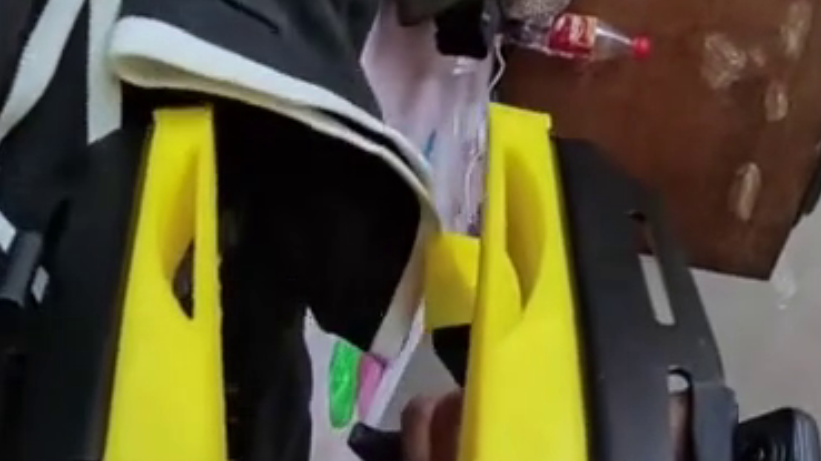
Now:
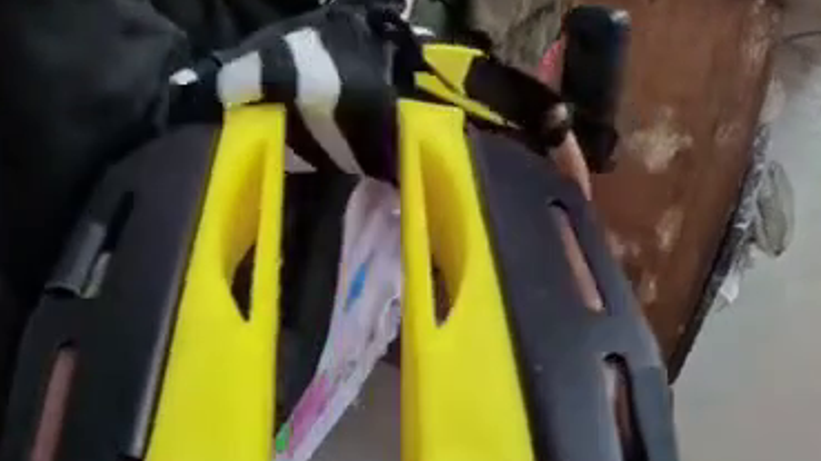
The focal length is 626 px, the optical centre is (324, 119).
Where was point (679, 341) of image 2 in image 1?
[817, 164]
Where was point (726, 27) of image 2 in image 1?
out of view
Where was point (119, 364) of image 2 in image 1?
on the gripper
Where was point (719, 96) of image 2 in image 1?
out of view
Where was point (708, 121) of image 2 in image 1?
out of view
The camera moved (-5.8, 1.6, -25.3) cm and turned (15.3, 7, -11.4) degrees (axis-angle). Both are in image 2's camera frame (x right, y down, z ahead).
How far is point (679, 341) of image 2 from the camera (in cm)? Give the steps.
In image 1: (817, 164)
Lens distortion: too large to triangulate
Depth ~ 124.6 cm
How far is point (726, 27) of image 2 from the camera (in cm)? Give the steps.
In image 1: out of view, so can't triangulate
Depth ~ 117.6 cm
